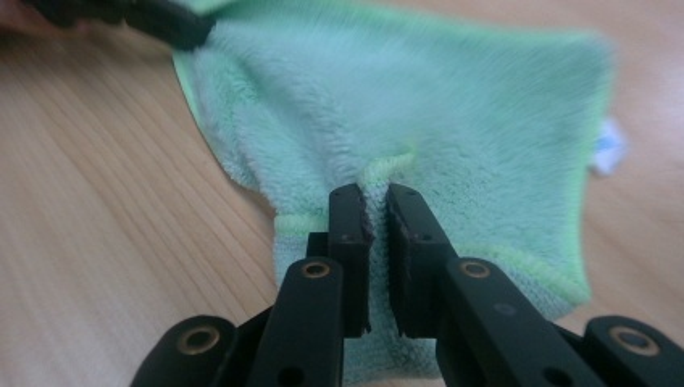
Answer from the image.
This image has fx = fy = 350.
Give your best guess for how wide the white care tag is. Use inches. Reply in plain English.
It measures about 0.6 inches.

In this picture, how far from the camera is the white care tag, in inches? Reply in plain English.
Depth: 6.8 inches.

